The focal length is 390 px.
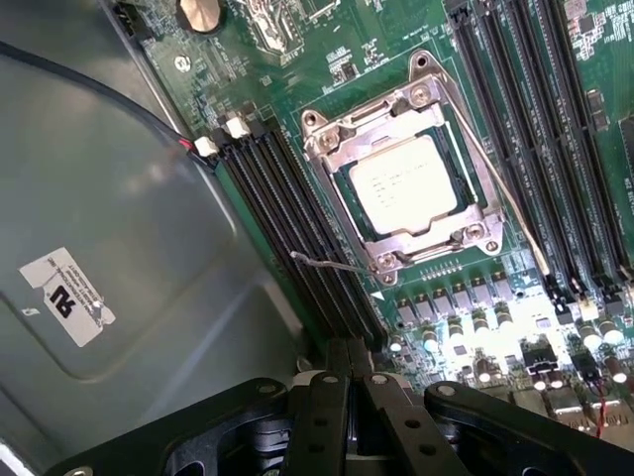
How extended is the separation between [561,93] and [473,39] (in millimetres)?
43

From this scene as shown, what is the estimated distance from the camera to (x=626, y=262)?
18.1 cm

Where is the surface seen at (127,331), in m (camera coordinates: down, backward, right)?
(0.032, -0.140, -0.068)

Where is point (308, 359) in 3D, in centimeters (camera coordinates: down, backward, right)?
(7.4, -24.5, -0.5)

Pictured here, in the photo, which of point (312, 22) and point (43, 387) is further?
point (312, 22)

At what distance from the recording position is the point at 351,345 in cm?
14.5

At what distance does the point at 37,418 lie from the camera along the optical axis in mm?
107

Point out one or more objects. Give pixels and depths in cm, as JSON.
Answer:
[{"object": "white paper sticker", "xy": [66, 295], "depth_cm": 12.5}, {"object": "dull silver square cpu", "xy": [404, 185], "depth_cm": 18.6}]

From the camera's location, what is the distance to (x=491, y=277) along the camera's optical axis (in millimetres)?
201

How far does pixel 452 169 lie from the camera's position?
18.2 cm

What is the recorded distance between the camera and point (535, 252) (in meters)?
0.186

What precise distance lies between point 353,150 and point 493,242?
0.278 ft

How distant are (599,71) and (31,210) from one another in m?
0.217

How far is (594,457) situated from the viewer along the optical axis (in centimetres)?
7.2

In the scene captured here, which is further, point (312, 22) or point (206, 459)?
point (312, 22)

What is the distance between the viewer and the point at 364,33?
0.557 feet

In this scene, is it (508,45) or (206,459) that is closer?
(206,459)

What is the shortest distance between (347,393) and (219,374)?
0.093 meters
